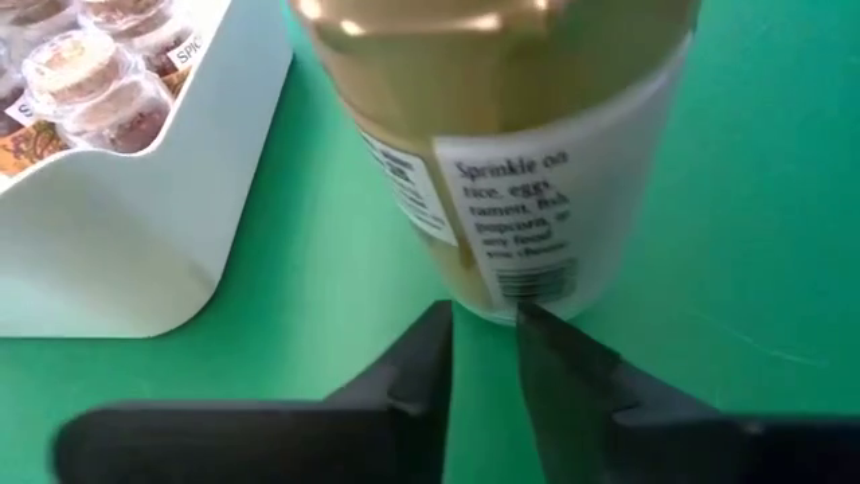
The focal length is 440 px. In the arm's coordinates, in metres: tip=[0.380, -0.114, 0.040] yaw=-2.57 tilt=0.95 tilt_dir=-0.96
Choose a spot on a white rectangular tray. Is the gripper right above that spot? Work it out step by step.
White rectangular tray: at (121, 256)
Going straight down, the gripper lands at: (473, 322)
Error right in the image ≈ -0.099 m
Error up in the image ≈ 0.021 m
Image right, in the arm's axes = (cos(yaw), sin(yaw)) = (cos(-2.57), sin(-2.57)) = (-0.841, -0.541)
Image up, in the arm's axes = (-sin(yaw), cos(yaw)) = (0.541, -0.841)
Move = error right · image right + error up · image up = -0.099 · (-0.841, -0.541) + 0.021 · (0.541, -0.841) = (0.095, 0.036) m
Target = tip + move = (0.380, -0.114) + (0.095, 0.036) = (0.475, -0.078) m
Length of the move = √(0.095² + 0.036²) = 0.102 m
Lined up (within 0.02 m)? 0.102 ≥ 0.02, so no
